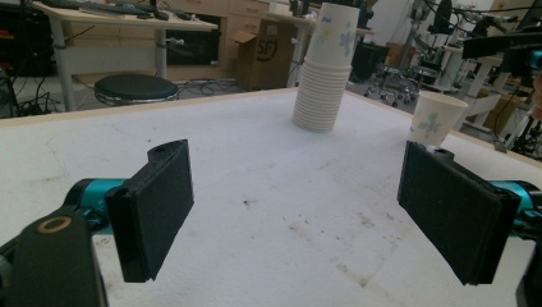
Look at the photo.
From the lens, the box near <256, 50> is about 103.5in away.
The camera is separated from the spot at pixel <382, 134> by 19.0in.
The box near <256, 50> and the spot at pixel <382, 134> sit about 93.1in from each other.
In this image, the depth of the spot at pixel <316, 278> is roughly 7.9in.
